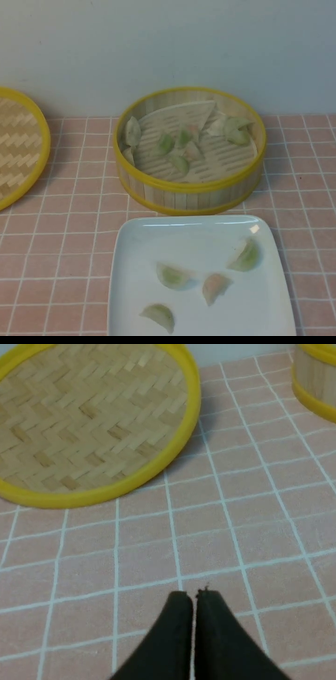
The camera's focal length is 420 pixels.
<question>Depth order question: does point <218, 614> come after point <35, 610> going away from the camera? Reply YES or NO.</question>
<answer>NO.</answer>
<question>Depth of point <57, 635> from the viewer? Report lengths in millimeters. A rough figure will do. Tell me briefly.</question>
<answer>The depth is 292mm.</answer>
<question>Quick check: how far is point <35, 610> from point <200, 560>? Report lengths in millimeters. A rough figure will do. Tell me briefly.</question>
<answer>127mm or so.</answer>
